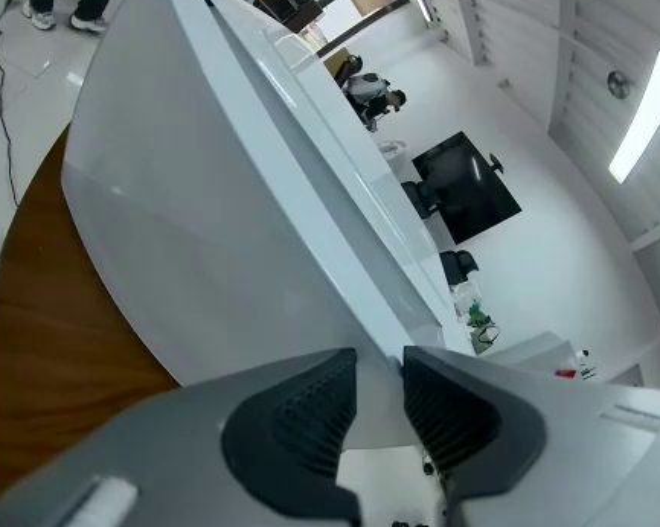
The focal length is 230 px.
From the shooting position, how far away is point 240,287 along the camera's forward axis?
0.362ft

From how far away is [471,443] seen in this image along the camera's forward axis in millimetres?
53

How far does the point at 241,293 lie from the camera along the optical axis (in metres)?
0.111

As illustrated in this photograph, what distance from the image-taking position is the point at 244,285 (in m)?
0.109

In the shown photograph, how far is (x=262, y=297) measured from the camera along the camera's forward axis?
108 millimetres

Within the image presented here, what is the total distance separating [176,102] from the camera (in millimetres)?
86

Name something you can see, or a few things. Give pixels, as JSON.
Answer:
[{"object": "white door", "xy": [208, 209]}]
